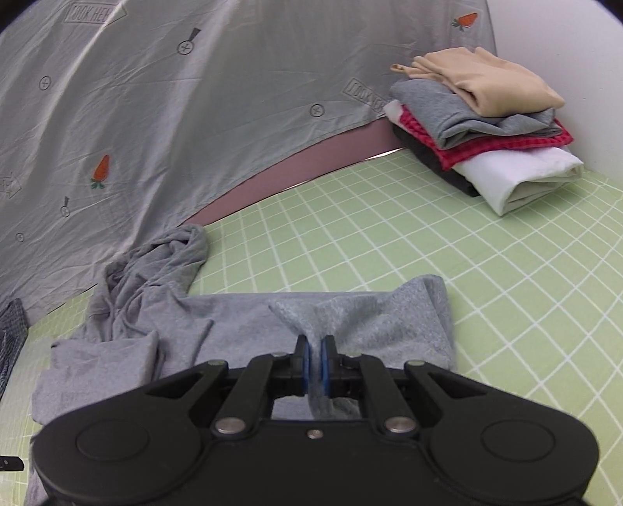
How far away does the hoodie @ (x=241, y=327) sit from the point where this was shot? Maybe 29.7 centimetres.
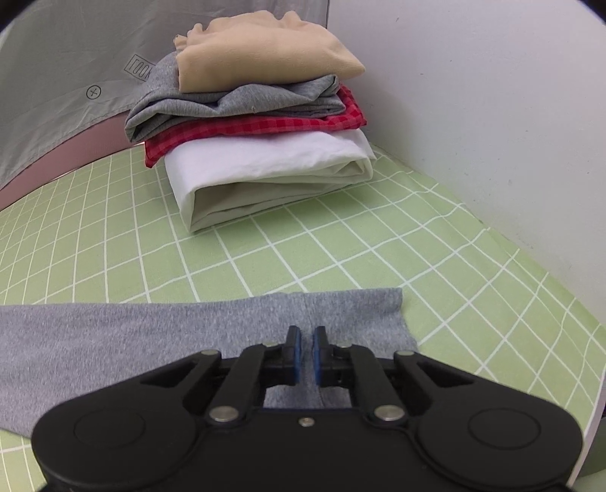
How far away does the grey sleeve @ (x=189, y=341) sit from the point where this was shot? Maybe 17.2 centimetres.
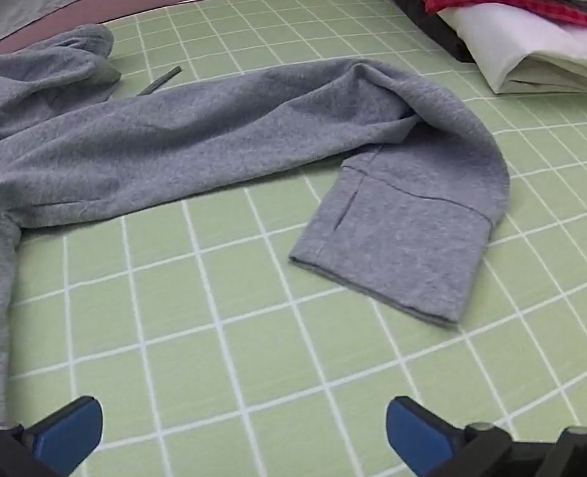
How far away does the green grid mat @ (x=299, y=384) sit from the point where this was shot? Maybe 19.5 centimetres.
